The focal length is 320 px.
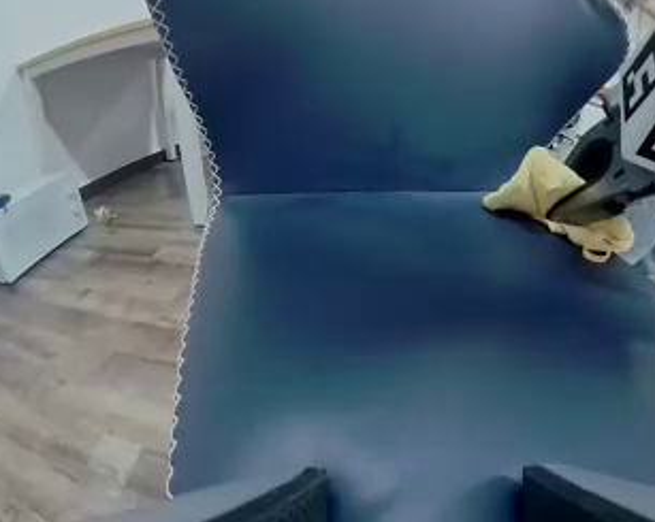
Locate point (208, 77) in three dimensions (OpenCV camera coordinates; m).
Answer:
(-0.102, -0.148, 0.258)

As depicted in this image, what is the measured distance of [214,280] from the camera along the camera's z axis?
0.203 metres

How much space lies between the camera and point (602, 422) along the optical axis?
0.086 metres

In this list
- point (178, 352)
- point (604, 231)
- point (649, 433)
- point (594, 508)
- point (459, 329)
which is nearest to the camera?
point (594, 508)

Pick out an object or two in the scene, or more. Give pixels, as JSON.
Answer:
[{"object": "backrest", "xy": [368, 9]}]

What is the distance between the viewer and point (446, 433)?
10.8cm

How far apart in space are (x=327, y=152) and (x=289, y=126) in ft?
0.139

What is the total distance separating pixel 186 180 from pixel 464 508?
142.4 cm

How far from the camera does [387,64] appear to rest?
0.899 ft

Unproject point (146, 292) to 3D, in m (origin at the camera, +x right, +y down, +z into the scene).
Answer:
(-0.574, 0.085, 1.019)

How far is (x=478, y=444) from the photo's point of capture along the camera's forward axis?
102 millimetres

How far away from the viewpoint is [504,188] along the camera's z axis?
285mm

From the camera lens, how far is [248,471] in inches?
4.28

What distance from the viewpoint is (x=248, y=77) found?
266 mm

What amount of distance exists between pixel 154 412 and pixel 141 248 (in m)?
0.803

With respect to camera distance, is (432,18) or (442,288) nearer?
(442,288)

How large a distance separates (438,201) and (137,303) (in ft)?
3.169

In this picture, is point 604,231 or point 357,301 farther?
point 604,231
